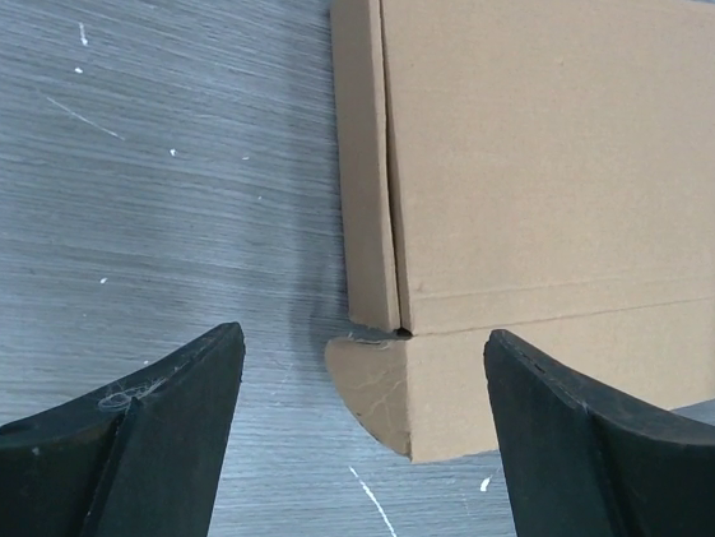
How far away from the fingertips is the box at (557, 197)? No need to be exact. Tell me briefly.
15 cm.
